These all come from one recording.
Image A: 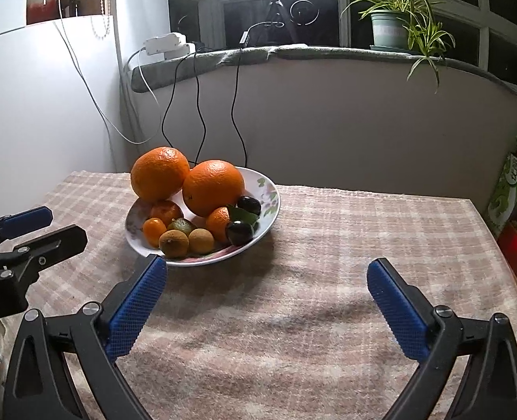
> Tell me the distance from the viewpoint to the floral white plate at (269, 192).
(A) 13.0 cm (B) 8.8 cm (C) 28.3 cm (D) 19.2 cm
(C) 28.3 cm
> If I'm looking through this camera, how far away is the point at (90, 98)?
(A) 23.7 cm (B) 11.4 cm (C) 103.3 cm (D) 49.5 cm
(D) 49.5 cm
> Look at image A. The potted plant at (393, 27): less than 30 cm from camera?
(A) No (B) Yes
(A) No
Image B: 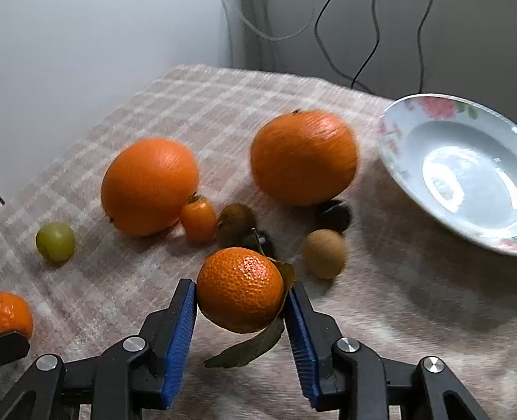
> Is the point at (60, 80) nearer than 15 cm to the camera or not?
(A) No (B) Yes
(A) No
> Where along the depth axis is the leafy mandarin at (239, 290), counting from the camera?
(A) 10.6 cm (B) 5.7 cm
(A) 10.6 cm
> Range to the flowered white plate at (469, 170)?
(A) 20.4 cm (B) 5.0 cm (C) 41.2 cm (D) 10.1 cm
(A) 20.4 cm
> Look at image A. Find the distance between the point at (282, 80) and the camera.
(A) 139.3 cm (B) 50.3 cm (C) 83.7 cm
(B) 50.3 cm
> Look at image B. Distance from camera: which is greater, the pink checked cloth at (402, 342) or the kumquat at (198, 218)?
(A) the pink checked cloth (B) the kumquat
(B) the kumquat
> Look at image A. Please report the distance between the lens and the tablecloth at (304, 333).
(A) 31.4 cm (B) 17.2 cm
(B) 17.2 cm
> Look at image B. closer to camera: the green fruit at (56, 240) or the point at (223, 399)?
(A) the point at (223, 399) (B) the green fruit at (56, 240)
(A) the point at (223, 399)
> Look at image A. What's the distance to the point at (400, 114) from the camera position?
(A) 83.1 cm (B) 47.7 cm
(B) 47.7 cm
